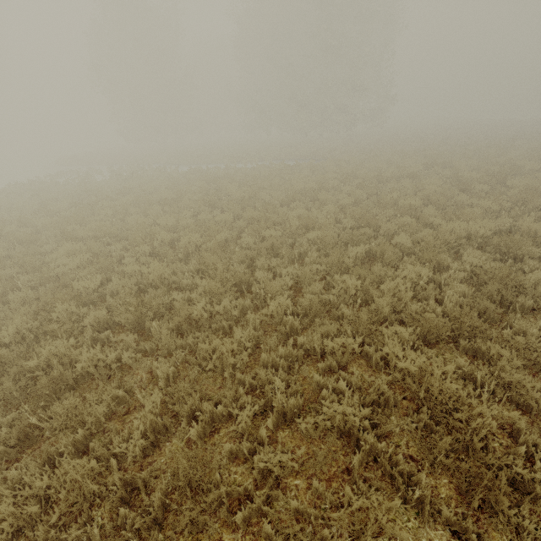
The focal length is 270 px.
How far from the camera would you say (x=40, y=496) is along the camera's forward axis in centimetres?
283

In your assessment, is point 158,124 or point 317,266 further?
point 158,124

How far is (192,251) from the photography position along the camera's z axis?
25.6 ft

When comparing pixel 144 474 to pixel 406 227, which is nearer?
pixel 144 474

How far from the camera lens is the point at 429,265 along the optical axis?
19.9 feet

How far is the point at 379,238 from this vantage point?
7.68 metres

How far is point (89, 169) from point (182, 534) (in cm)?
3120

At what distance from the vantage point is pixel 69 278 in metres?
6.92

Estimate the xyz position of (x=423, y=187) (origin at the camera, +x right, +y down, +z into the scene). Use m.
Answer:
(6.41, -3.50, 11.37)

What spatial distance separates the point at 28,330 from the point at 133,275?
2.09 meters

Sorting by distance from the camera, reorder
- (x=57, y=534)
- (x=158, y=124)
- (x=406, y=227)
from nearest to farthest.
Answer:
(x=57, y=534) → (x=406, y=227) → (x=158, y=124)

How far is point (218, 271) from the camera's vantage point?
19.4ft

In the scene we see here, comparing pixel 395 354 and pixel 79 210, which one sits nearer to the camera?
pixel 395 354

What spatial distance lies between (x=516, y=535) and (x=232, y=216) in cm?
979

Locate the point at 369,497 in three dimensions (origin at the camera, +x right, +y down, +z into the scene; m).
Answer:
(0.97, 2.21, 2.63)

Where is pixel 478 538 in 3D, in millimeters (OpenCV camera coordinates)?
(1898, 2448, 2475)

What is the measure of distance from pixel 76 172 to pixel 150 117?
70.0ft

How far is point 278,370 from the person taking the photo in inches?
166

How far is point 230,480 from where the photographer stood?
3.01 metres

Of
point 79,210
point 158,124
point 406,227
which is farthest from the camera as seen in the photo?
point 158,124
